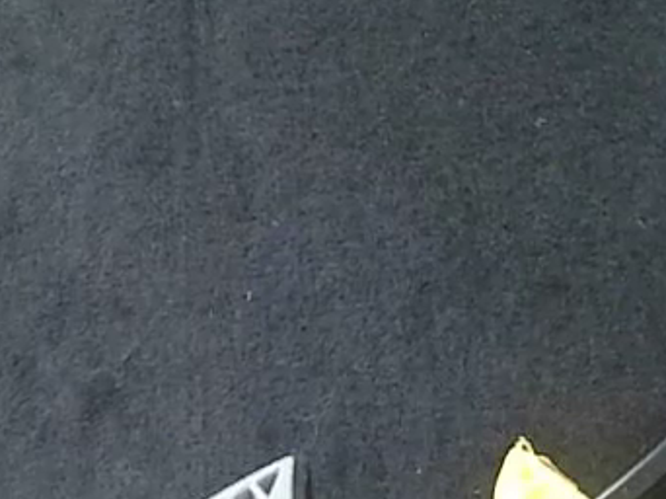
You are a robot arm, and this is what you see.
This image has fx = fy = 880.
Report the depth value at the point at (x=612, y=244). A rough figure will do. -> 7 in
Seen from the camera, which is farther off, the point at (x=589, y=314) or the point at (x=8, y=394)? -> the point at (x=8, y=394)
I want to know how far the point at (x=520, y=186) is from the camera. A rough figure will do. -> 8 in
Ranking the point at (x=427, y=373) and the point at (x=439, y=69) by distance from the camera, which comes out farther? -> the point at (x=439, y=69)
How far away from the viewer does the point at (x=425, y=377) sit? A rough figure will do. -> 7 in
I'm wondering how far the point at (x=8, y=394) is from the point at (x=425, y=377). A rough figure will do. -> 4 in
